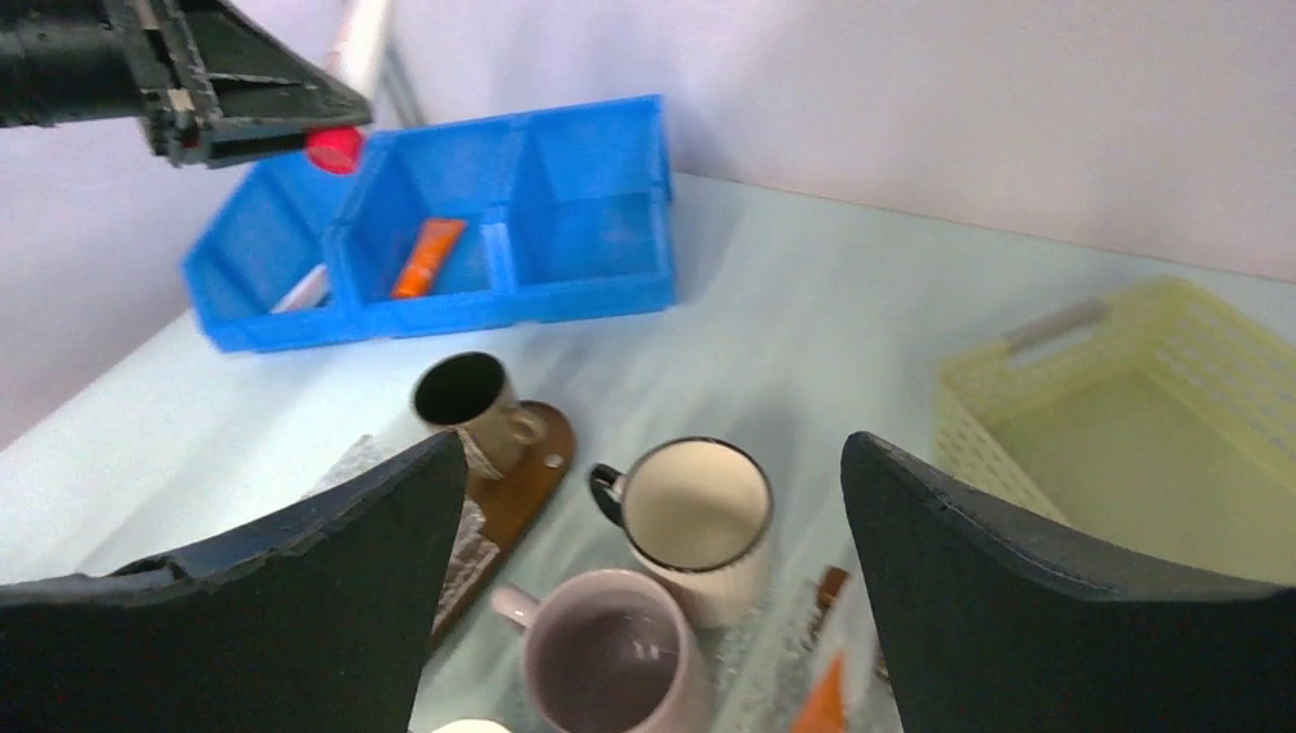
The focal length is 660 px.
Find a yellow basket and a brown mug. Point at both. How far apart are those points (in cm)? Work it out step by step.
Yellow basket: at (1117, 416), depth ≈ 47.8 cm
Brown mug: at (465, 400), depth ≈ 47.8 cm
Gap across the image ≈ 47.8 cm
Depth gap = 47.8 - 47.8 = 0.0 cm
Total distance = √(gap across the image² + depth gap²) = √(47.8² + 0.0²) = 47.8 cm
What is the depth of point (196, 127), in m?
0.300
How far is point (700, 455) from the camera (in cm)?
40.7
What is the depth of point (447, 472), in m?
0.135
